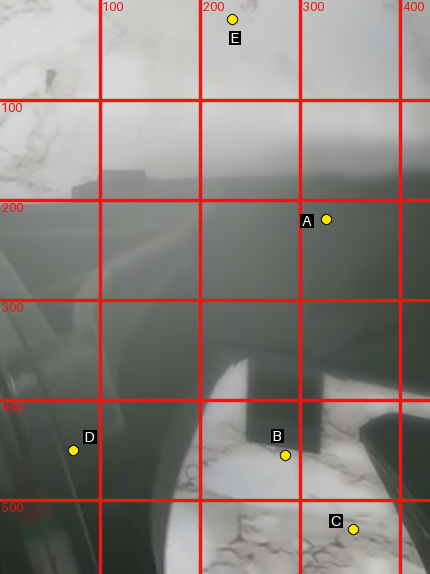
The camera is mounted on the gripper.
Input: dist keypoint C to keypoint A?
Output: about 5.6 inches
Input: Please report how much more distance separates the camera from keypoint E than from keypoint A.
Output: about 1.4 inches
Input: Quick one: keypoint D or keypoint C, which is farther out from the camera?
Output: keypoint C
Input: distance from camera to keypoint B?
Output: about 11.6 inches
